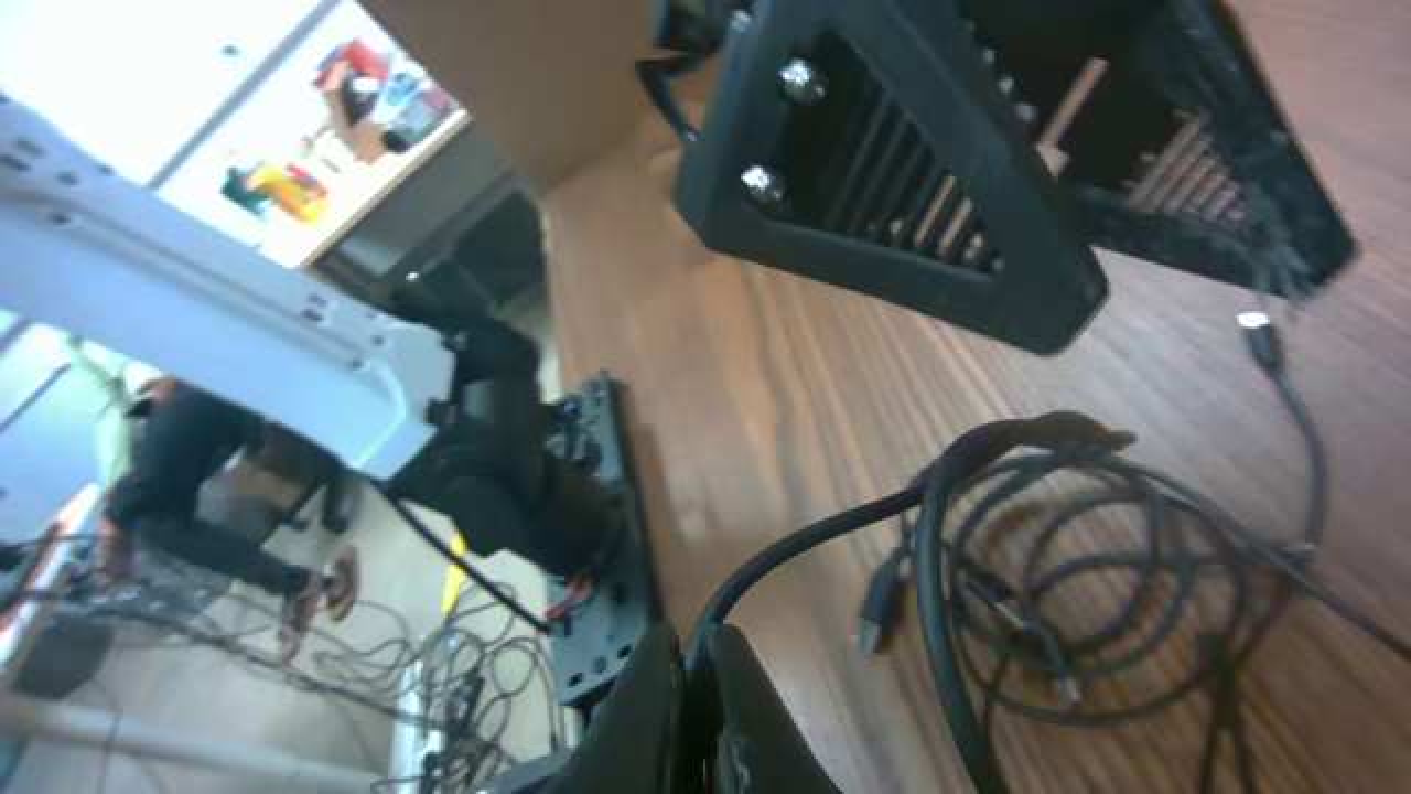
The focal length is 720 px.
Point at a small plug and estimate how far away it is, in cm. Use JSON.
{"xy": [889, 583], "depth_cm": 34.0}
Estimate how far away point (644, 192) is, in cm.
70.9
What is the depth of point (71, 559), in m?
1.189
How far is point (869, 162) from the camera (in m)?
0.128
